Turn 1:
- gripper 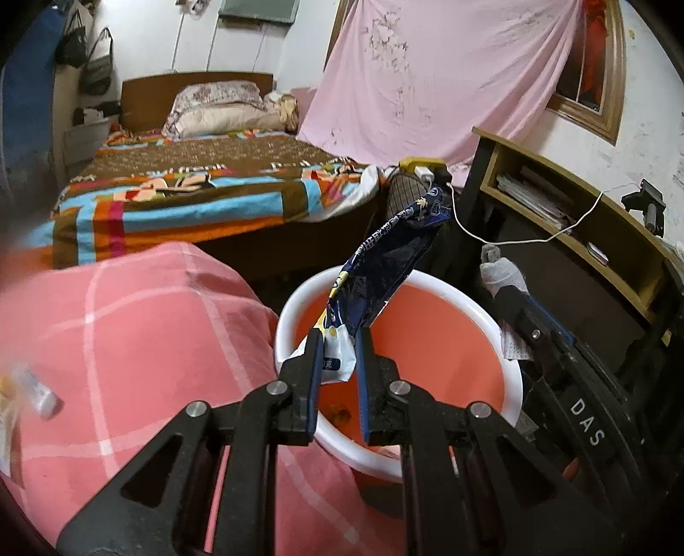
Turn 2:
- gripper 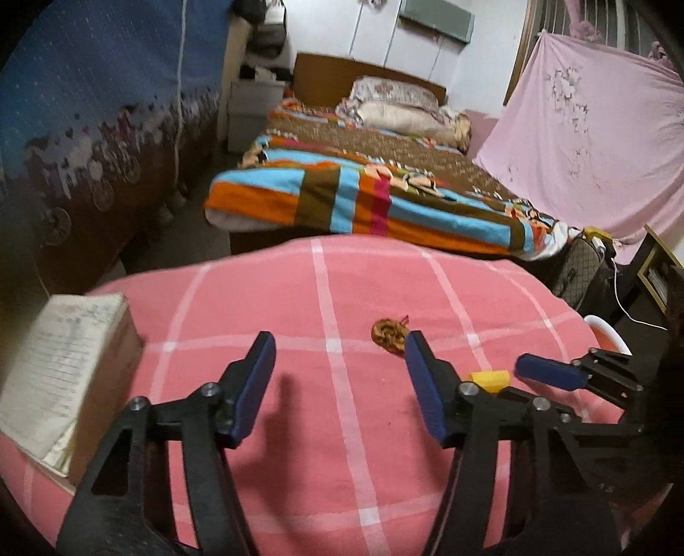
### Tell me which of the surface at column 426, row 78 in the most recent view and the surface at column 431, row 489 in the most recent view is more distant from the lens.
surface at column 426, row 78 in the most recent view

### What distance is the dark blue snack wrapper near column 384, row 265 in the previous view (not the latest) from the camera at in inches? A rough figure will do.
6

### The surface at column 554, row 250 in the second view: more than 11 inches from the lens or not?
yes

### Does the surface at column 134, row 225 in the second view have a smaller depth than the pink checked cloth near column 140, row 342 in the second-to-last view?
no

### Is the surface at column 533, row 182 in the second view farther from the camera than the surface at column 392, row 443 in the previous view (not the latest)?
yes

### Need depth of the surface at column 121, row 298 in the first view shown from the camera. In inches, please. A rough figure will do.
6

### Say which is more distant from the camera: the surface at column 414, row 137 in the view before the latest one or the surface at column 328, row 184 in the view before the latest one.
surface at column 414, row 137 in the view before the latest one

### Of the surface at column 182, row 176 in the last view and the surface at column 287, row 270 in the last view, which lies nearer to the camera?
surface at column 287, row 270 in the last view

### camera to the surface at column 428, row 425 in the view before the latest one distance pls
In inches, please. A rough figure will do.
2

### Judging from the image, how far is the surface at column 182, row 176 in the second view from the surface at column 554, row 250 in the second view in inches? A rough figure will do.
61

